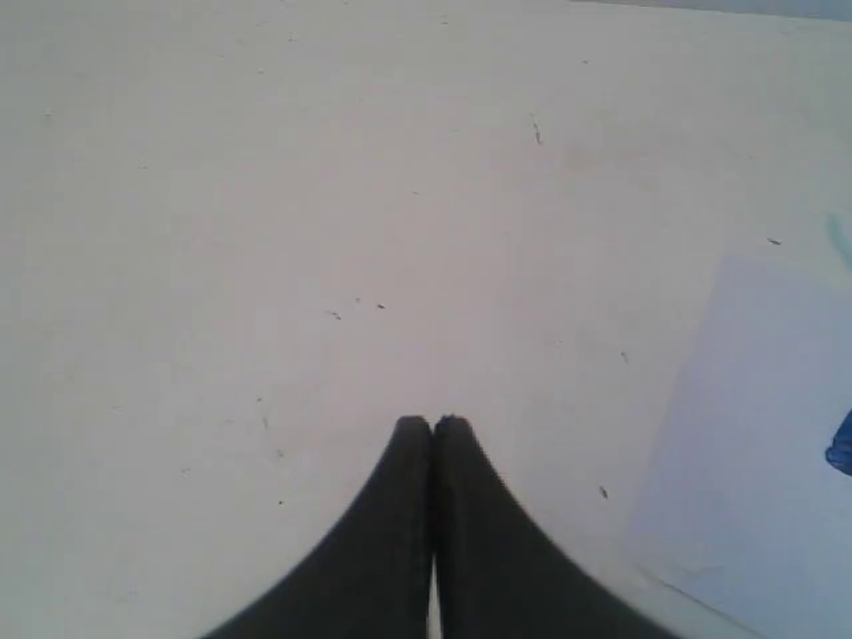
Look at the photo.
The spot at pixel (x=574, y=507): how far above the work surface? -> Roughly 0.000 m
